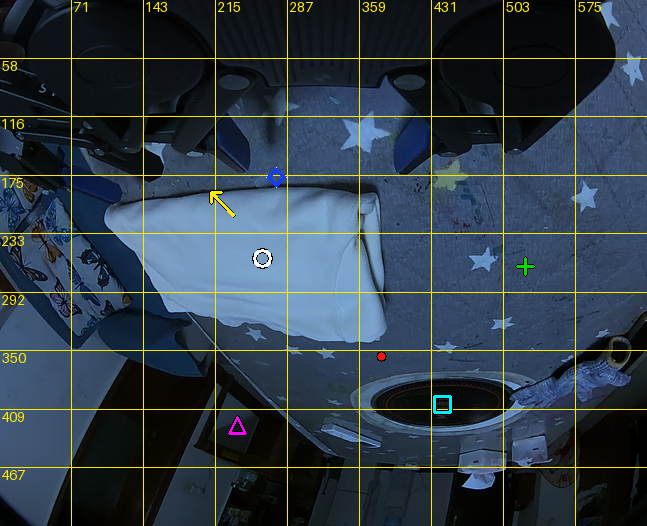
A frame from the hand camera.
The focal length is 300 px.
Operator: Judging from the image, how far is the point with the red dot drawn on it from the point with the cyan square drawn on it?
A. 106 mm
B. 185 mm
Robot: B.
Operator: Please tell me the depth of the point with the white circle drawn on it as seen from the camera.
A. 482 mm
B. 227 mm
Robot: B.
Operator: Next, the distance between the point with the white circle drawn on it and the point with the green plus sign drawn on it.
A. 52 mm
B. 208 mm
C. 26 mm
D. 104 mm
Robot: B.
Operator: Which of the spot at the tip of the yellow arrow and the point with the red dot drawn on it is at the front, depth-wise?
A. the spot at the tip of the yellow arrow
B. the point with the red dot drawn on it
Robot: A.
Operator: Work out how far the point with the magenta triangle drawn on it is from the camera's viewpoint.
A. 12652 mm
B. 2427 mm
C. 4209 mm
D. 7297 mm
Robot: B.
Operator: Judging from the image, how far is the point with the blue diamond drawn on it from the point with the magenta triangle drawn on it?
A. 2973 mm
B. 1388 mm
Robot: A.
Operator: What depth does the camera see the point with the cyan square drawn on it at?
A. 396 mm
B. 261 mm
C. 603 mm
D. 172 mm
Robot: A.
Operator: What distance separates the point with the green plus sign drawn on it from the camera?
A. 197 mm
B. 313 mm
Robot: A.
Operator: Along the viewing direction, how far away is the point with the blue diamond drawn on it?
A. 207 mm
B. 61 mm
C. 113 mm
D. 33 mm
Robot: A.
